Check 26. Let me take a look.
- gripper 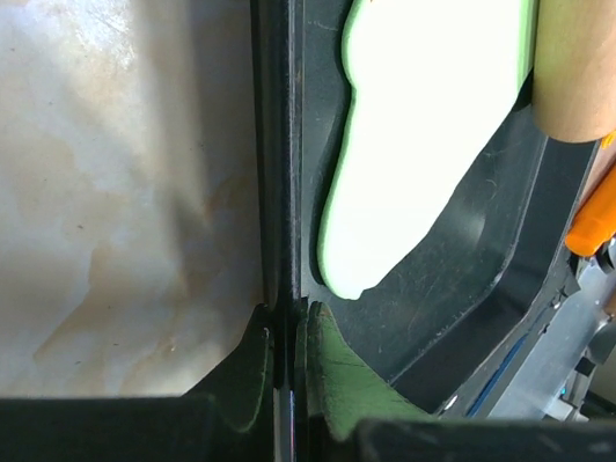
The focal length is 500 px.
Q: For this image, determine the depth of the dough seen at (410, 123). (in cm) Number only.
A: 16.9
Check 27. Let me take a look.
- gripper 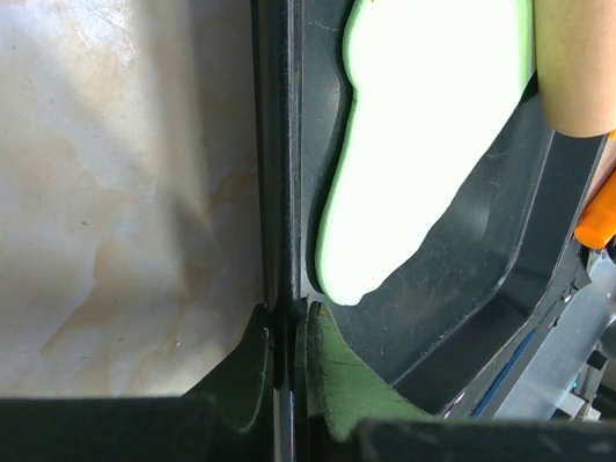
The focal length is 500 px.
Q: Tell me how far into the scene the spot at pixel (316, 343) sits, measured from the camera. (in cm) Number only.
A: 11.2
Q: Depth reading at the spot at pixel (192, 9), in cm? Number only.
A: 10.2
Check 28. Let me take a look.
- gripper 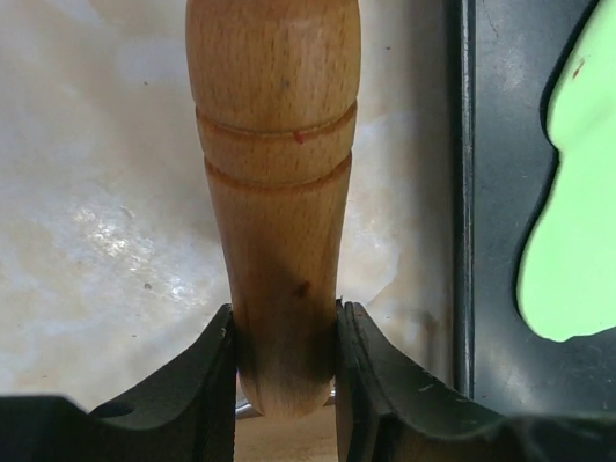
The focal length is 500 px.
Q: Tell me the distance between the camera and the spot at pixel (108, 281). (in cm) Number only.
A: 16.5
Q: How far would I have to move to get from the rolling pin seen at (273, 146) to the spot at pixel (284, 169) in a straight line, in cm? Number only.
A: 0.5
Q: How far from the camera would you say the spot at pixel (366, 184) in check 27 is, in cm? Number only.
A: 16.2
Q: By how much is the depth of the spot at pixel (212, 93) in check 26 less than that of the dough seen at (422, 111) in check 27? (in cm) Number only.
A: 5.6
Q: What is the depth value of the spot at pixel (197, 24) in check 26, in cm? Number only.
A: 10.3
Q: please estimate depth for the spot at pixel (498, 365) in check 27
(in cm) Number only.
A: 41.1
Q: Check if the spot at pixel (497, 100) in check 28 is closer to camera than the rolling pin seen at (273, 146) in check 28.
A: no
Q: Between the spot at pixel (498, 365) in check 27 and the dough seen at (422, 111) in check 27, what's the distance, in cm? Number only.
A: 30.9
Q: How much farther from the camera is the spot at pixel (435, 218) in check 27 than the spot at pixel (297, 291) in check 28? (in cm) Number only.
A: 10.1
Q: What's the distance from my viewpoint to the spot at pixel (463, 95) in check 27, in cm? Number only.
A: 18.4
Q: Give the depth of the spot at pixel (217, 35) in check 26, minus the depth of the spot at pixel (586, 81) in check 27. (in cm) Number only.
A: -9.9
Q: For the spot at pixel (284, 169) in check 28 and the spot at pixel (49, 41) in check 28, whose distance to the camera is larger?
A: spot at pixel (49, 41) in check 28
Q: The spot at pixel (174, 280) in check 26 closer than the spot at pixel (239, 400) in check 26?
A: no
